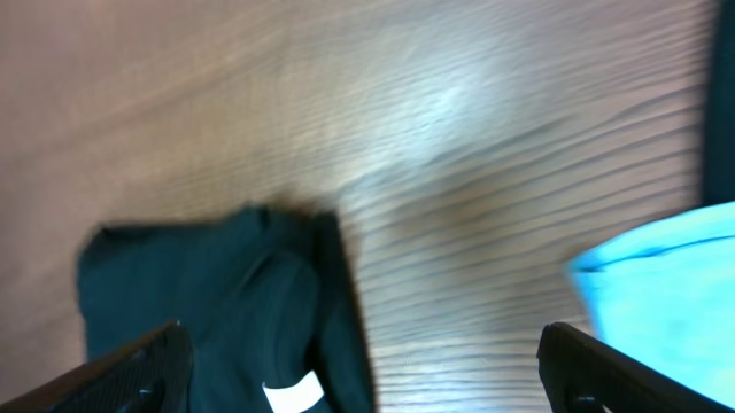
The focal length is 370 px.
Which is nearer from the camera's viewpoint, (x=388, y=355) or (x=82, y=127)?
(x=388, y=355)

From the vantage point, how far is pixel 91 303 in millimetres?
285

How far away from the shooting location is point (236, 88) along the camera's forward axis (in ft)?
0.845

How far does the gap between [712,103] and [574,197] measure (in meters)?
0.081

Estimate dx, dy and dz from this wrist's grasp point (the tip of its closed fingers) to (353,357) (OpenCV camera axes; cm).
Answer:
(-0.7, 7.0, 16.1)

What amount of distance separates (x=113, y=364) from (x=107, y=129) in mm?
280

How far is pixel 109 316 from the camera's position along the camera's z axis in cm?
28.3

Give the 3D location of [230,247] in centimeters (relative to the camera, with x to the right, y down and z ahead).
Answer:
(-8.6, 2.7, 23.9)

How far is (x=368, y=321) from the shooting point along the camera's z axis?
10.13 inches

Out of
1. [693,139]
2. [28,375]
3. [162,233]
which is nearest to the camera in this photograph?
[693,139]

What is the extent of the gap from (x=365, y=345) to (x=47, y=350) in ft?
0.964

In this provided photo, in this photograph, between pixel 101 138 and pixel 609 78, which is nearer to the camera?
pixel 609 78

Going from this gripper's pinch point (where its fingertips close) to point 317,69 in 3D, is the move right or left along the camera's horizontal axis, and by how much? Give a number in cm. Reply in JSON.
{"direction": "left", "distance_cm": 3.0}

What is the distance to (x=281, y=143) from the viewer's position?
25.5cm

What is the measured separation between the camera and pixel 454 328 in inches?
9.62

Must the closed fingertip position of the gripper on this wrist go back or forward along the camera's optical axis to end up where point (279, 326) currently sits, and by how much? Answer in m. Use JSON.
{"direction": "forward", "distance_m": 0.123}

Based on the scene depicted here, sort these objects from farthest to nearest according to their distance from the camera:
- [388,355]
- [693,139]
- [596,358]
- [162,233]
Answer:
[162,233] > [388,355] > [693,139] > [596,358]

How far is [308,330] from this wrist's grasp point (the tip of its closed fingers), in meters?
0.148

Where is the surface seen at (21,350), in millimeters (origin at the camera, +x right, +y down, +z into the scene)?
(-312, 133, 337)

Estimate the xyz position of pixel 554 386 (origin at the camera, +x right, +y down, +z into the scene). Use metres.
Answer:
(0.045, 0.043, 0.088)

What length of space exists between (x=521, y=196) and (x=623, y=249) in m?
0.063

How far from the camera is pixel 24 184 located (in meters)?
0.312

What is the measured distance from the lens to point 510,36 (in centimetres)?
21.5

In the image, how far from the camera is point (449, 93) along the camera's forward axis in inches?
8.92

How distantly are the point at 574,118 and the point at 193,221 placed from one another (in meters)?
0.265

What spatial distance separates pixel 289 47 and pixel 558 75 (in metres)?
0.166

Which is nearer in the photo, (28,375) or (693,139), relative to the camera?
(693,139)
